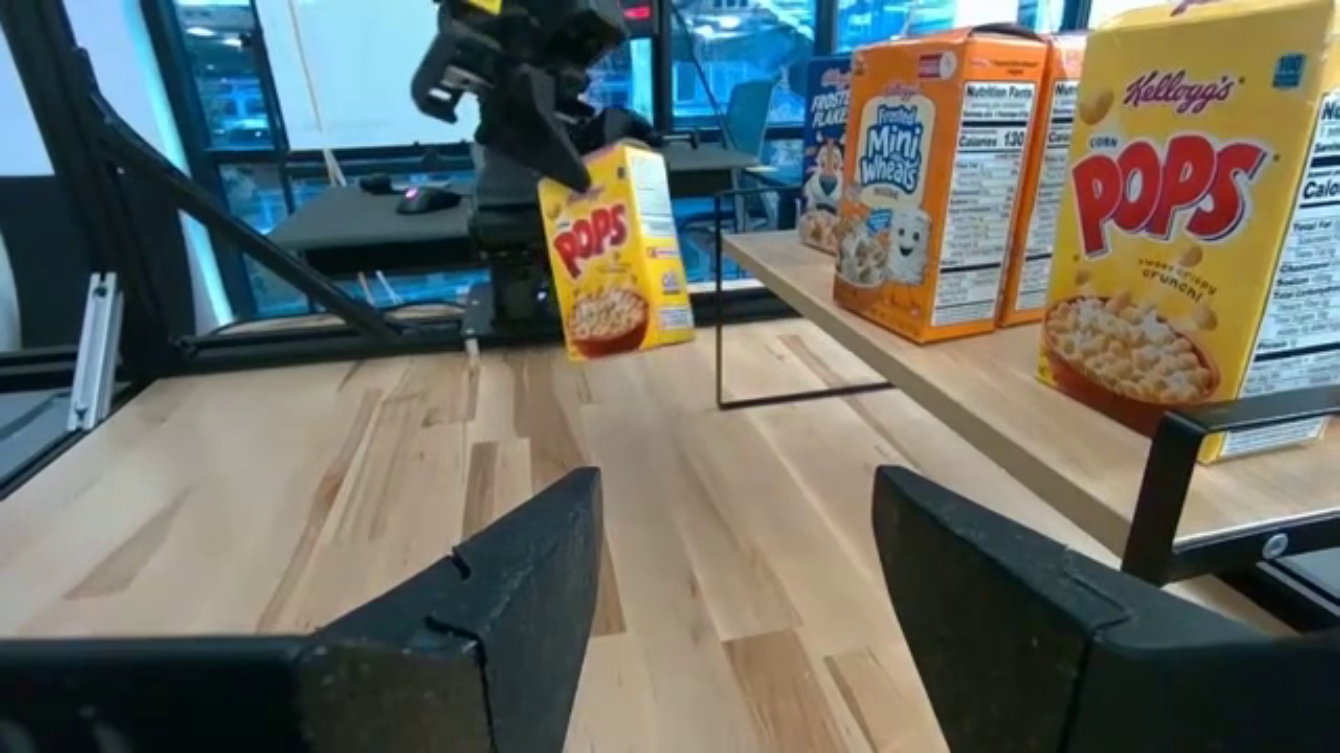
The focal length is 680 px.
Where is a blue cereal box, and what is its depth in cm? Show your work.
Pixel: (830, 70)
Edges: (818, 246), (830, 56)
Size in pixels = sqrt((830 - 818)^2 + (246 - 56)^2) = 190 px
Physical size ≈ 11.9 cm
Depth = focal length * physical size / size in pixels = 680 * 11.9 / 190 = 42.6 cm
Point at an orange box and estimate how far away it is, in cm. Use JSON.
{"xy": [947, 84], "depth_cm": 25.8}
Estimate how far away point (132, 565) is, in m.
0.40
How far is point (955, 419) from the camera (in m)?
0.24
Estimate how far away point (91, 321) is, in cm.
60.8
